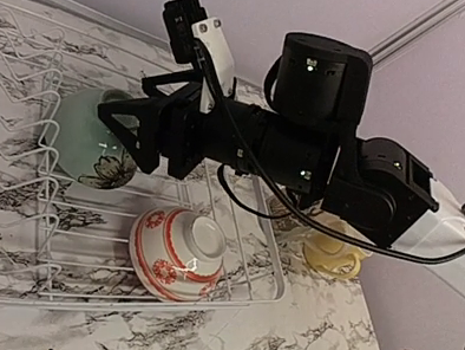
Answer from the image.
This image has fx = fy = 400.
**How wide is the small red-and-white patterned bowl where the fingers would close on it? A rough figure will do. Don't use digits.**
Nine centimetres.

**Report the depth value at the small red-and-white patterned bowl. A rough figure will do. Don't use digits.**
Thirty-eight centimetres.

